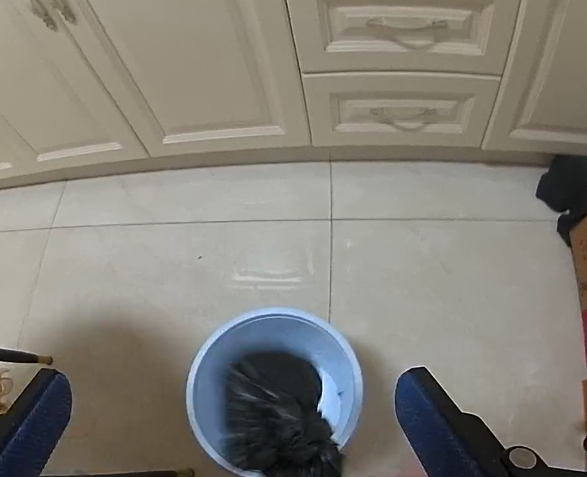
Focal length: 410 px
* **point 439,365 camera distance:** 75.1cm.
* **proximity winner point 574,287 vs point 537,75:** Point 537,75.
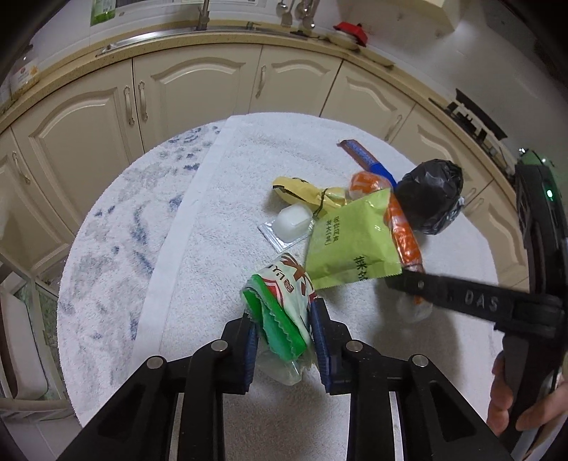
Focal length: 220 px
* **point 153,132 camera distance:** 56.8cm.
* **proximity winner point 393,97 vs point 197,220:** Point 197,220.
